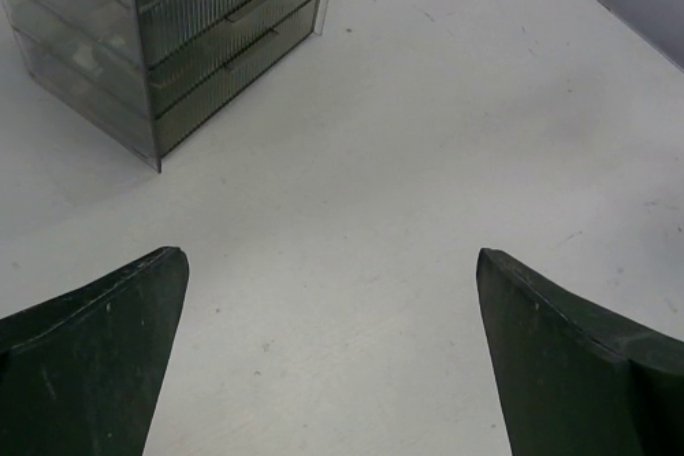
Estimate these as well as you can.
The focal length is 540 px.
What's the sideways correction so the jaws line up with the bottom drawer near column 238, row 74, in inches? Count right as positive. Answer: -3.8
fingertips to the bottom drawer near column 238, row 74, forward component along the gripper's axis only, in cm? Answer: 31.8
